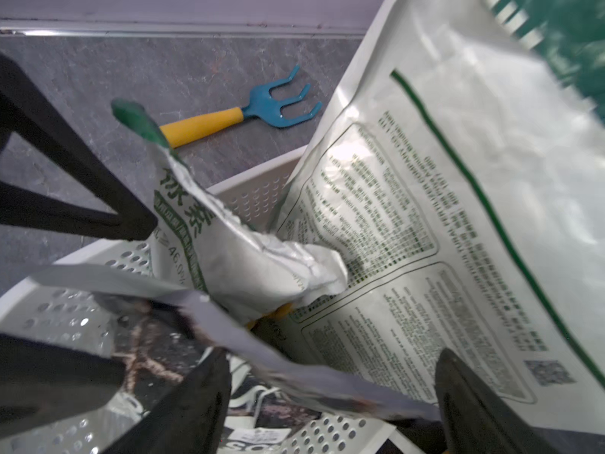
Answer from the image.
The left/right gap between the gripper fingers and the white perforated basket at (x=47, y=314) measures 8 inches left.
The along-axis distance from the fingertips to the white perforated basket works out to 3 inches.
